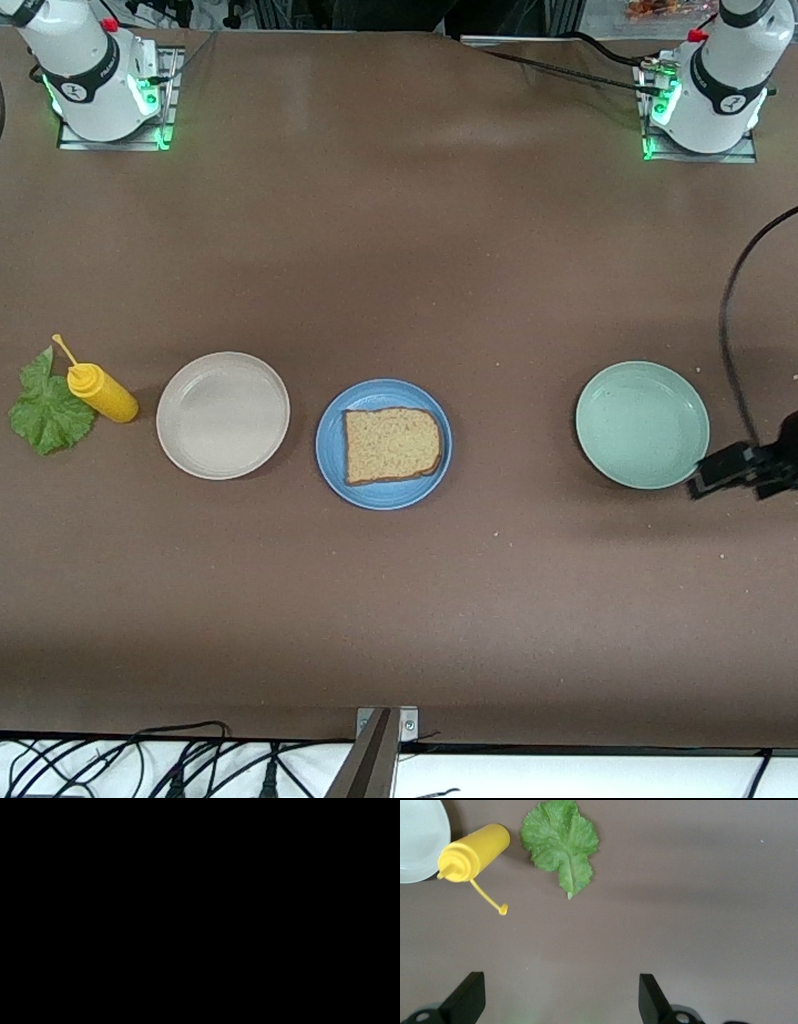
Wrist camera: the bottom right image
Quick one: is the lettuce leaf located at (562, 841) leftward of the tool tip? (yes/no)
Yes.
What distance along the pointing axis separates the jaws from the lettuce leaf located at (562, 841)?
27 centimetres.
